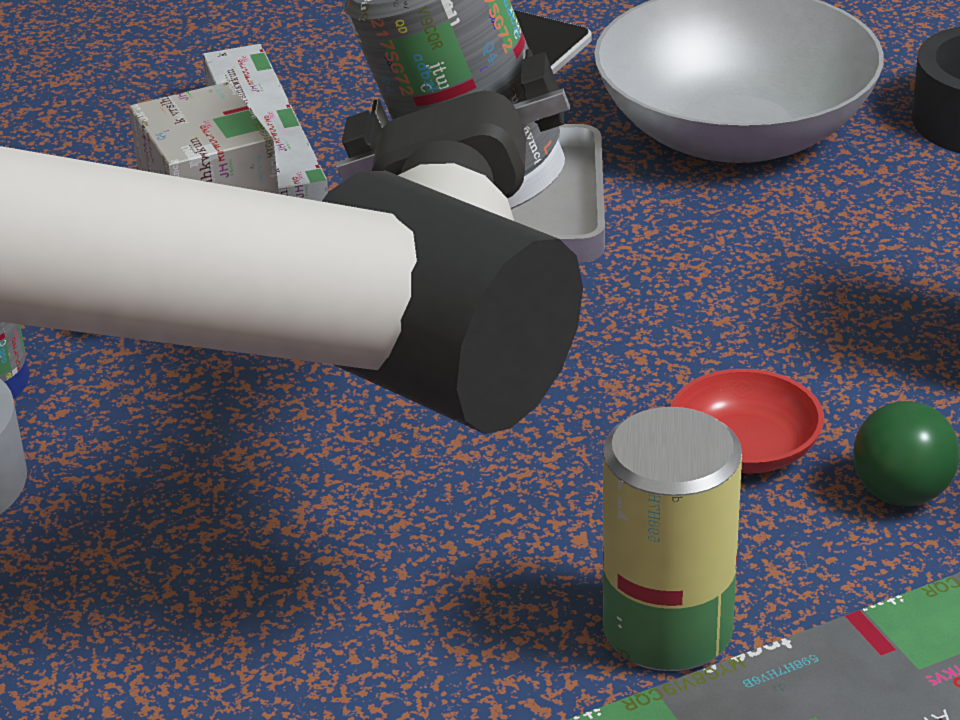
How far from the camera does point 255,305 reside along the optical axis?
37.87 inches

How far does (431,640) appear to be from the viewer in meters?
1.131

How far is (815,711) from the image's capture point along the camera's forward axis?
104.9 cm

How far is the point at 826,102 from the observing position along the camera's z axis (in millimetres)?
1532

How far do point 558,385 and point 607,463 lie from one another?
0.822 ft

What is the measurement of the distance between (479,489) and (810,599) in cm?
19.6

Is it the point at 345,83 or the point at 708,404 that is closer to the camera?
the point at 708,404

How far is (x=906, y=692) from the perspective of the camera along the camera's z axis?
1057 millimetres

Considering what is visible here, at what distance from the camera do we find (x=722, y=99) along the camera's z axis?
5.116 ft

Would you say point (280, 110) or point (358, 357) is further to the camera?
point (280, 110)

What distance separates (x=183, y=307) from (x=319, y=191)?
0.486m

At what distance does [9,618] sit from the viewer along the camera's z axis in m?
1.154

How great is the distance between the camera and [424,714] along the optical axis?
108.9cm

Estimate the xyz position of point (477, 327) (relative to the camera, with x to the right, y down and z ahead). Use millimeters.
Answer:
(-1, -14, 987)

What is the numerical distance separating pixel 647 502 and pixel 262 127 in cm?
38.7

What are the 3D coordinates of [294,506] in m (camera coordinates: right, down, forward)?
(-0.102, 0.081, 1.220)

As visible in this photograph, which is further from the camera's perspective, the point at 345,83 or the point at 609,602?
the point at 345,83
